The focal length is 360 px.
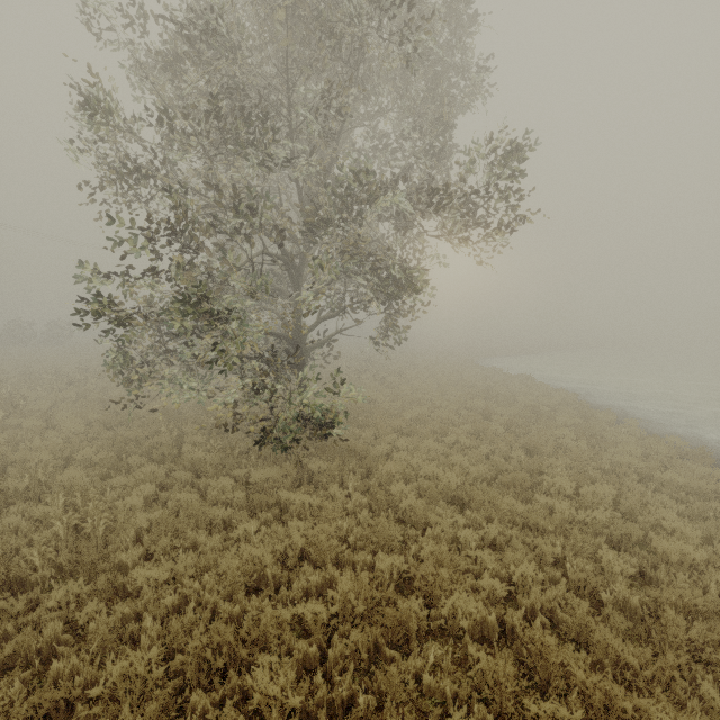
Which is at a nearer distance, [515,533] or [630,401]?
[515,533]

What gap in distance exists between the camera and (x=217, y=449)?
10086mm

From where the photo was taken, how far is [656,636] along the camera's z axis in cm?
448

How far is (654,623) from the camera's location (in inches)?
208

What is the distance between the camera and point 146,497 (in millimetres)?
7863

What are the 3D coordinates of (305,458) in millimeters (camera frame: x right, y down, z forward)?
(-1452, 2619, 9578)

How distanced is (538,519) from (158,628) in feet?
21.1

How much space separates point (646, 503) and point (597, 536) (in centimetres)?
169

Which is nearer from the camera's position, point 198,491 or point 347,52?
point 198,491

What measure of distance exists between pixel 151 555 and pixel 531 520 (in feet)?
23.1

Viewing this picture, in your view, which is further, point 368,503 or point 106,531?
point 368,503

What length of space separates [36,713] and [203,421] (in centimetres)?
888

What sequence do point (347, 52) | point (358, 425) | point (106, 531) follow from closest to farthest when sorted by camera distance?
point (106, 531) < point (347, 52) < point (358, 425)

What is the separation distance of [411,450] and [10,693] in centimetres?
927

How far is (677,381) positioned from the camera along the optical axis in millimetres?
29109

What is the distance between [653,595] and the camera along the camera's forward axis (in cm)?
521

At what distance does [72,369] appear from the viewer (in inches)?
866

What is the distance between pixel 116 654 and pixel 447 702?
408 cm

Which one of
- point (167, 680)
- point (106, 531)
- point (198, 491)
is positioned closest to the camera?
point (167, 680)

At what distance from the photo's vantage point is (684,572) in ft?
19.9

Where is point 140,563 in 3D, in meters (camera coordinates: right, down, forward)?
(-3.60, 3.32, 5.89)

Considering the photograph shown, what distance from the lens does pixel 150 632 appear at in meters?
4.44
